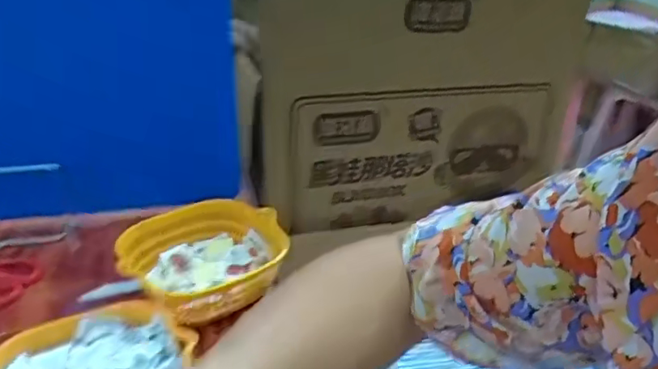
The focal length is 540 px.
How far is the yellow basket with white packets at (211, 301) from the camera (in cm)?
56.5
